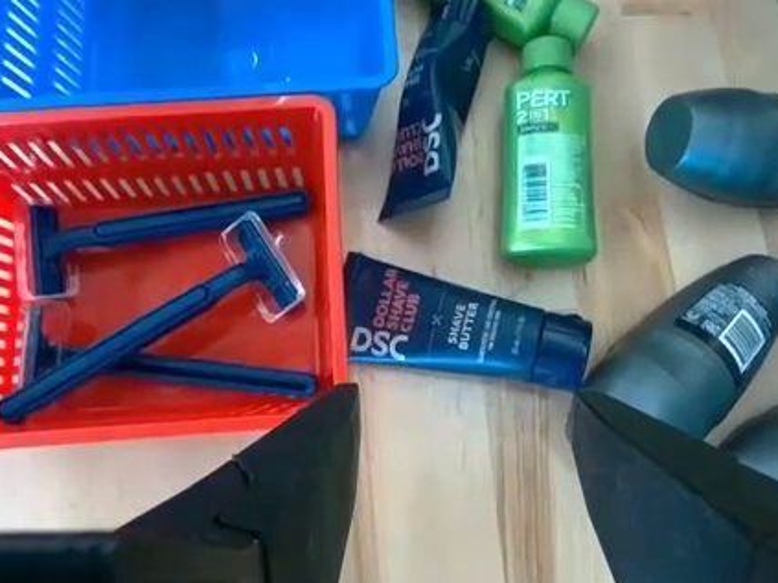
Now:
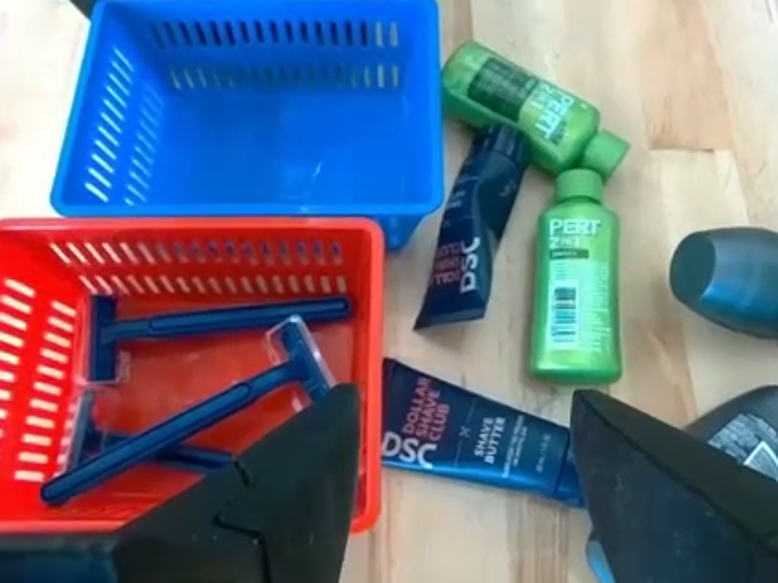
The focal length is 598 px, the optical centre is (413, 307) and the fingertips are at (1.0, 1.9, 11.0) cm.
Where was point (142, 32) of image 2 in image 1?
out of view
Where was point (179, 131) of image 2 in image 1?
[106, 20]
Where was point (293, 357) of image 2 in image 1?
[251, 256]
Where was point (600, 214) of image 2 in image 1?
[570, 83]
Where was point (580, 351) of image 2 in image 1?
[553, 229]
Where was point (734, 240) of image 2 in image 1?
[713, 103]
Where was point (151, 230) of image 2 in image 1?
[80, 124]
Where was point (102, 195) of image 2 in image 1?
[22, 91]
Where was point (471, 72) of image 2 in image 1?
out of view
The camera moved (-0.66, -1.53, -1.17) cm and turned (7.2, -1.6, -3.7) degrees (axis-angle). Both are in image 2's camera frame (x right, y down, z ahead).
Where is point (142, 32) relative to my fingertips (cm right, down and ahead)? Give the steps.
In image 1: out of view, so can't triangulate
Depth by eye ≈ 27.0 cm
Right of the camera ≈ -12.4 cm
Down from the camera ≈ -12.6 cm
Offset = (right, down, depth) - fingertips = (-12.4, -12.6, 27.0) - (1.0, 1.9, 11.0) = (-13.4, -14.5, 16.0) cm
Would the fingertips close on that exact spot? no
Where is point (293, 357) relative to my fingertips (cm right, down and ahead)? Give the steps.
In image 1: (251, 256)
Lens distortion: small
Corrected for the turn = (251, 256) rotated by (-7.2, 1.6, 3.7) degrees = (271, 322)
Parallax in y = 322 - 357 = -35 px
Pixels from centre = 322 - 307 = 15 px
Depth = (focal length · move down - pixels from centre · move ahead) / parallax = (598 · (-1.53) - 15 · (-1.17)) / (-35) = (-914.94 - (-17.55)) / (-35) = -897.39 / (-35) = 25.6 cm
Right of the camera = (x - centre x) · depth / focal length = (293 - 413) · 25.6 / 598 = -5.1 cm
Down from the camera = (y - centre y) · depth / focal length = (357 - 307) · 25.6 / 598 = 2.1 cm
Offset = (right, down, depth) - fingertips = (-5.1, 2.1, 25.6) - (1.0, 1.9, 11.0) = (-6.1, 0.2, 14.6) cm
Would the fingertips close on that exact spot? no
